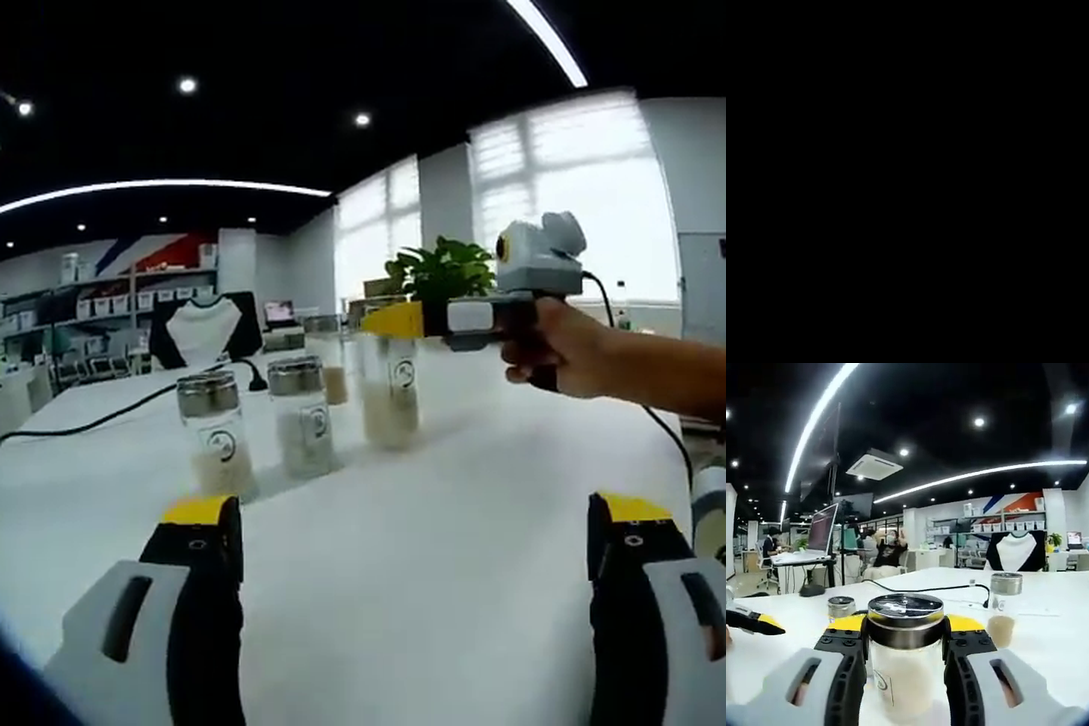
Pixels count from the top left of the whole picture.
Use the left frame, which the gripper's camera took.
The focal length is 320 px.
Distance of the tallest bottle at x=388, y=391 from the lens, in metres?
approximately 0.252 metres
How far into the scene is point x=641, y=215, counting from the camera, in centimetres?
approximately 137.8 centimetres
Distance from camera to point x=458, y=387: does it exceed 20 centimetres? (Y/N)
Y
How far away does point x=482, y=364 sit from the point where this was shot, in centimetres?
approximately 65.3 centimetres
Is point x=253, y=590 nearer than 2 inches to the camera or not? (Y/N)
N
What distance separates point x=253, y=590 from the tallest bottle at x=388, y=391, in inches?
approximately 7.0 inches
